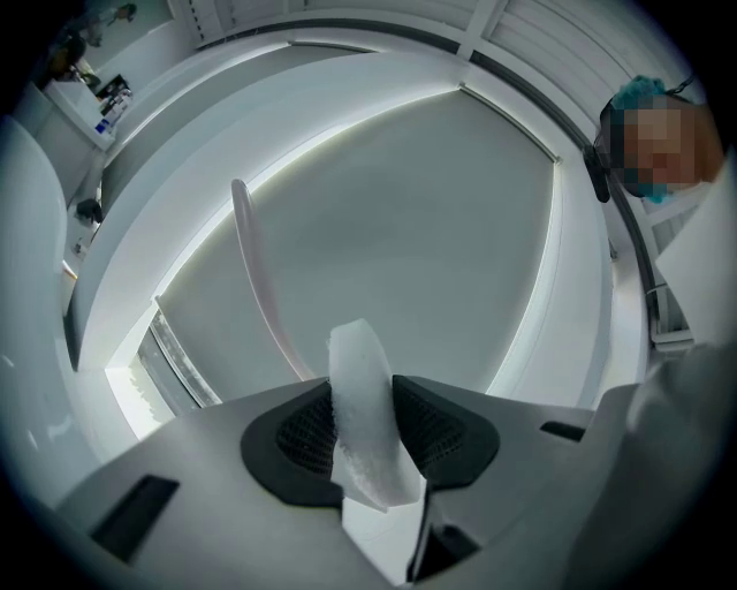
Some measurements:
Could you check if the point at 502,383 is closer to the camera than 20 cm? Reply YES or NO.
NO
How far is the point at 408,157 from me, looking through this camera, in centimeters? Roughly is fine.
Roughly 46 cm.
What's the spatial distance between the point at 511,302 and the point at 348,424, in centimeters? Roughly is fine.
roughly 54 cm
